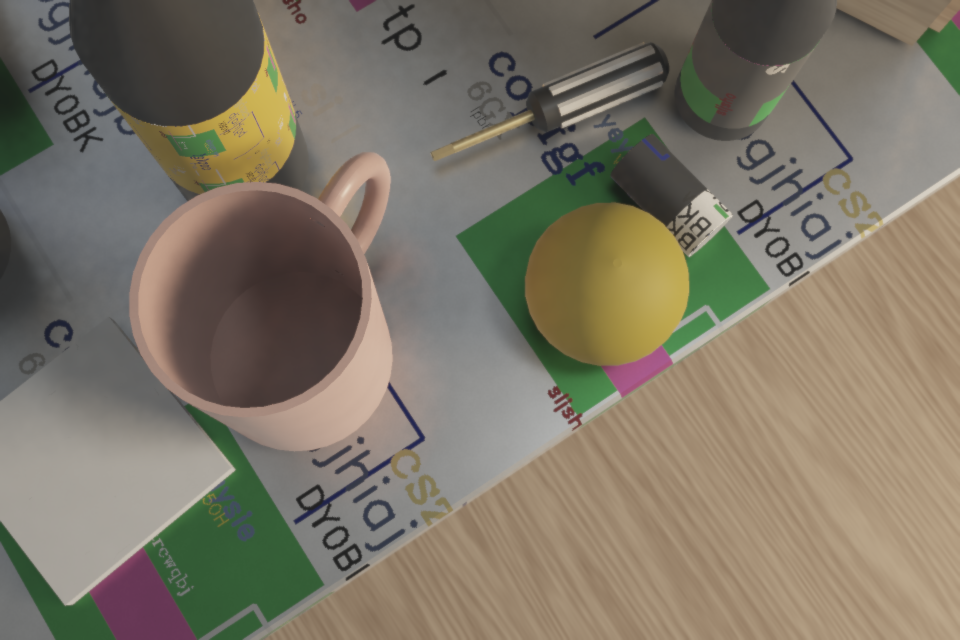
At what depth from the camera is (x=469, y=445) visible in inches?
18.74

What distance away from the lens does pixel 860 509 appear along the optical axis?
4.481ft

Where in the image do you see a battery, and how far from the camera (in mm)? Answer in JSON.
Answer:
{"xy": [670, 194], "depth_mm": 475}

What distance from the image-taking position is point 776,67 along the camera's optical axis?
0.432m

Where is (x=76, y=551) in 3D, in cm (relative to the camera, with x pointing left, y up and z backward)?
(16.5, -9.4, -45.5)

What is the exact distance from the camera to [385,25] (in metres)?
0.517

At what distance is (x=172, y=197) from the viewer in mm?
497

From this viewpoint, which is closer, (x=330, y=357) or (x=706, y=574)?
(x=330, y=357)

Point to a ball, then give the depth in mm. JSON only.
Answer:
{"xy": [607, 284], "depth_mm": 424}

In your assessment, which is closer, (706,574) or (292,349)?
(292,349)

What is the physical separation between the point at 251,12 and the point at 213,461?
0.190 metres

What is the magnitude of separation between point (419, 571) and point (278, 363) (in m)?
0.909

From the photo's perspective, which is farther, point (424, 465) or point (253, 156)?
point (424, 465)

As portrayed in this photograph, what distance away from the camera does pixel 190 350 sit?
1.448 feet

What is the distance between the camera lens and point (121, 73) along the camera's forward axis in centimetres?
35.2

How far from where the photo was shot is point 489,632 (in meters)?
1.328

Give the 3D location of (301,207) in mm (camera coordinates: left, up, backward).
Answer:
(62, 39, -389)

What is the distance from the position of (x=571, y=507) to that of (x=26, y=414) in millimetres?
962
